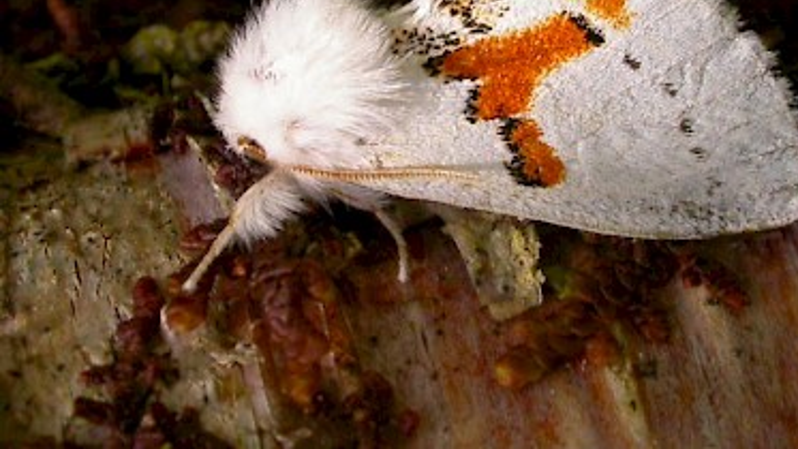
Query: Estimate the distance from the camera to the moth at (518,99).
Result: About 6.1 centimetres
